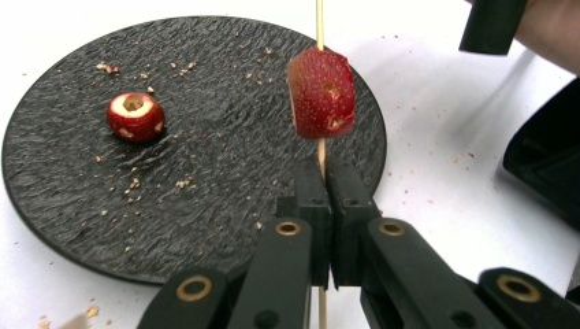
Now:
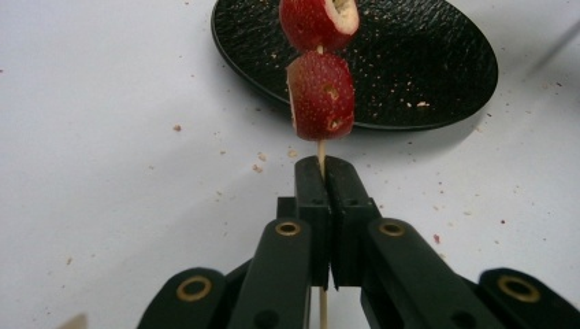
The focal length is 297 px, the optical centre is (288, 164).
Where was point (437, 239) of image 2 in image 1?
out of view
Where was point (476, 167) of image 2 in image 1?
[348, 303]
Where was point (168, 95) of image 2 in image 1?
out of view
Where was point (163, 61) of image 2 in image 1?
out of view
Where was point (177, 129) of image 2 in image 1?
out of view
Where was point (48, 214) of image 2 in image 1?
out of view
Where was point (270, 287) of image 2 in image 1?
on the gripper
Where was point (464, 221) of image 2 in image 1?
out of view
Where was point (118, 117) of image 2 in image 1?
out of view
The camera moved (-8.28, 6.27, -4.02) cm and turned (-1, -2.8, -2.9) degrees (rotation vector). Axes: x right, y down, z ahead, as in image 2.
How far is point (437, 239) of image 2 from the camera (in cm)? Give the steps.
In image 1: out of view, so can't triangulate
Depth ≈ 14.8 cm
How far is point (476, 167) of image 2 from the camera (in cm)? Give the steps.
In image 1: (348, 303)
Lens distortion: small
Corrected for the turn = (348, 303) rotated by (1, 2.8, 2.9) degrees = (356, 301)
Parallax in y = 301 - 167 = 134 px
Pixels from centre = 301 - 164 = 137 px
Depth = (focal length × move down - pixels from centre × move ahead) / parallax = (297 × 6.27 - 137 × (-4.02)) / 134 = (1862.19 - (-550.74)) / 134 = 2412.93 / 134 = 18.0 cm
